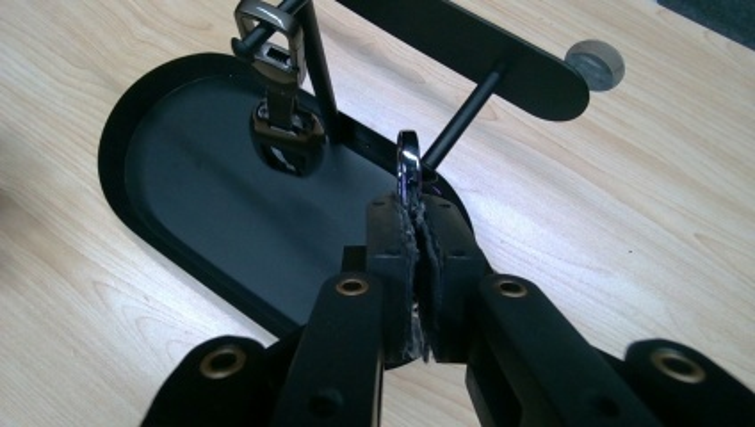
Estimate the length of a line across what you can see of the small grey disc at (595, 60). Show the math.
Physical span ≈ 4.7 cm
Edges: (579, 42), (616, 84)
Apparent span = sqrt((616 - 579)^2 + (84 - 42)^2) = 56 px
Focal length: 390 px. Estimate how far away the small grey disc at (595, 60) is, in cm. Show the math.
Depth = focal length * physical span / apparent span = 390 * 4.7 / 56 = 32.7 cm
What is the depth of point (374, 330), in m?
0.062
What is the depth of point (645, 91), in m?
0.317
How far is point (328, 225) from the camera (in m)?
0.294
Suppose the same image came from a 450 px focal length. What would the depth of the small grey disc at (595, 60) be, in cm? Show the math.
Depth = focal length * physical span / apparent span = 450 * 4.7 / 56 = 37.8 cm
